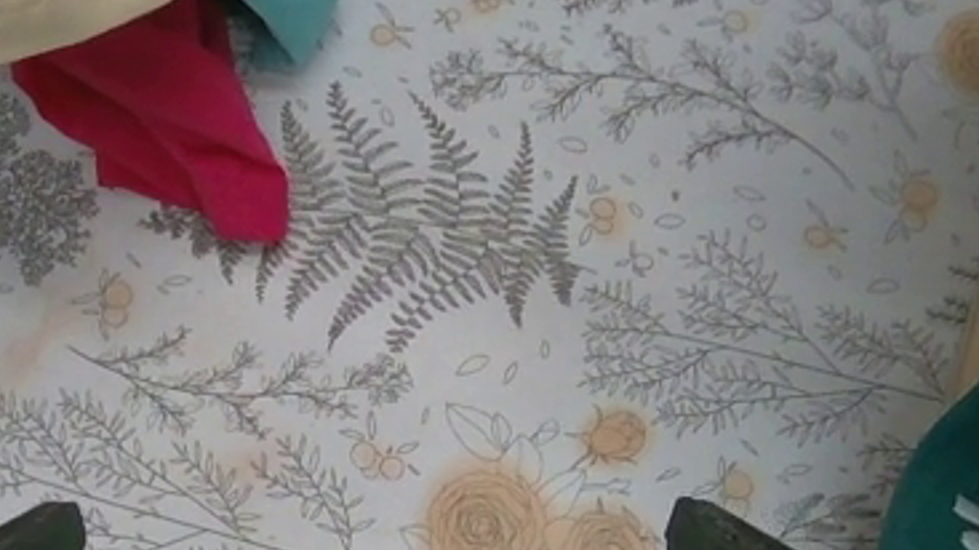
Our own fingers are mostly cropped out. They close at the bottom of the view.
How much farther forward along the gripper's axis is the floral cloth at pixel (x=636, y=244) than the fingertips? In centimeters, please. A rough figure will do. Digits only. 20
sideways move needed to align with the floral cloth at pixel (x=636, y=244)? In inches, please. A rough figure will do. 4 to the right
